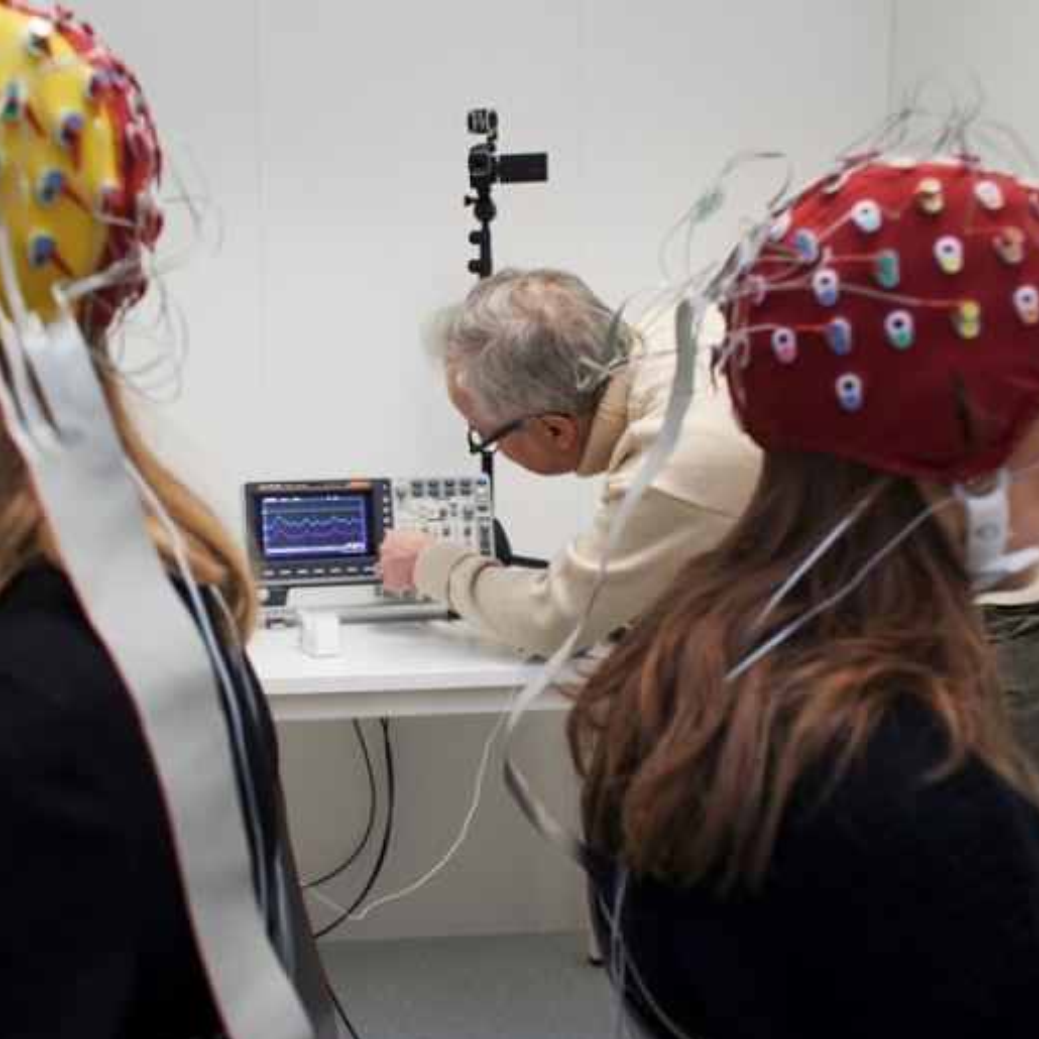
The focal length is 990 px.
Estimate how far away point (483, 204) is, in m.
1.948
